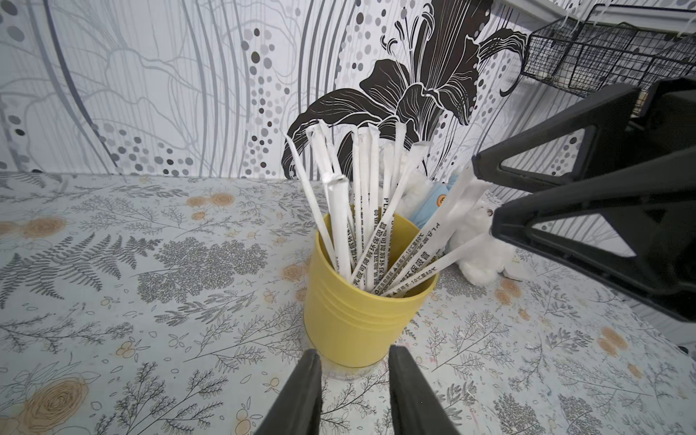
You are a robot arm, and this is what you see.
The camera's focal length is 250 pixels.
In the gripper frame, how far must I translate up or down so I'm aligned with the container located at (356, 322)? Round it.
down: 7 cm
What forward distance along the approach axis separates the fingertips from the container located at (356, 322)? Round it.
8 cm
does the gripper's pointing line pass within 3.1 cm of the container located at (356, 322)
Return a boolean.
false
